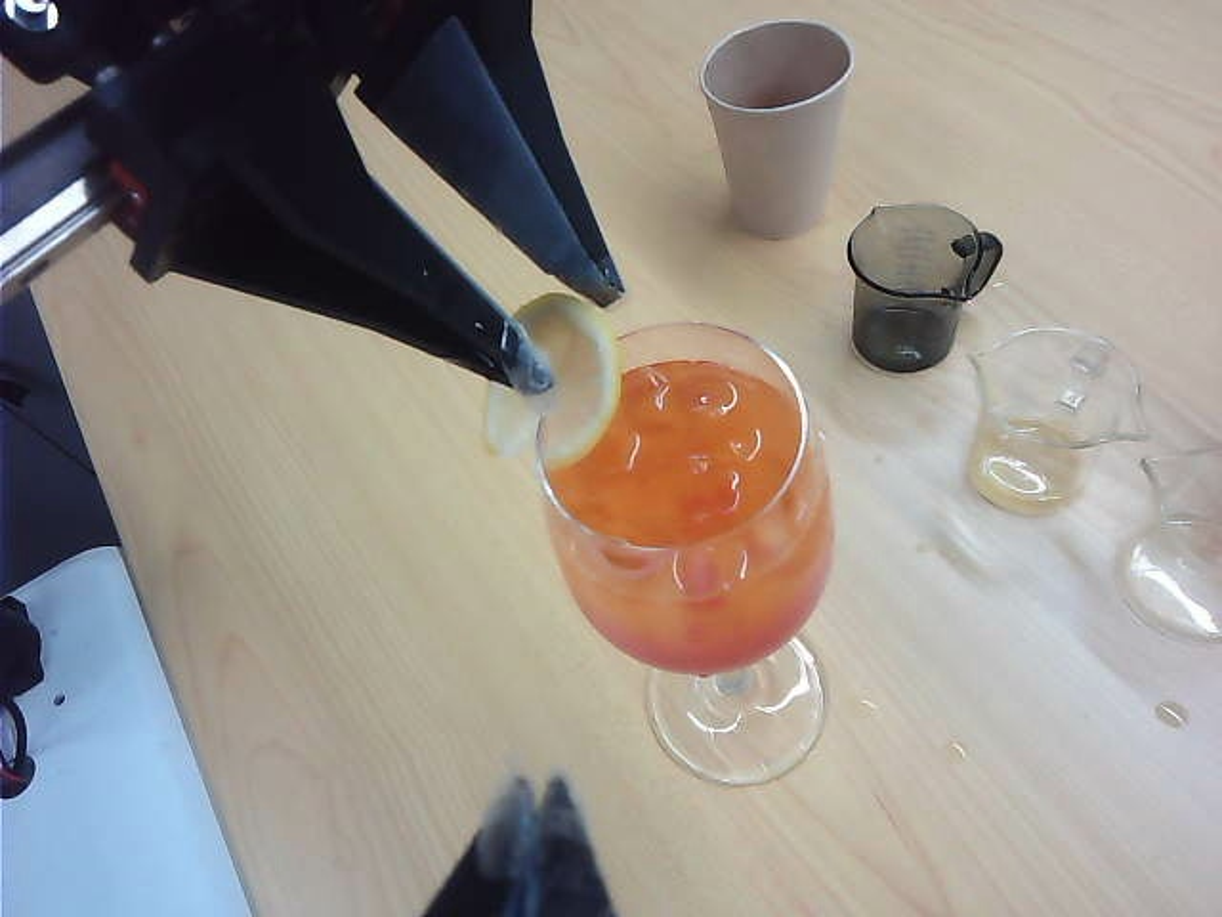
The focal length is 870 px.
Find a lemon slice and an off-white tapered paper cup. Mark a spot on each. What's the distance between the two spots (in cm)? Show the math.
Lemon slice: at (566, 325), depth ≈ 21.4 cm
Off-white tapered paper cup: at (774, 77), depth ≈ 47.5 cm
Difference across the image ≈ 19.9 cm
Depth difference = 47.5 - 21.4 = 26.1 cm
Straight-line distance = sqrt(difference across the image^2 + depth difference^2) = sqrt(19.9^2 + 26.1^2) = 32.8 cm
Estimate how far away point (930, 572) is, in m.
0.38
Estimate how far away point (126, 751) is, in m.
0.41
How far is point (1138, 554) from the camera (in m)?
0.37
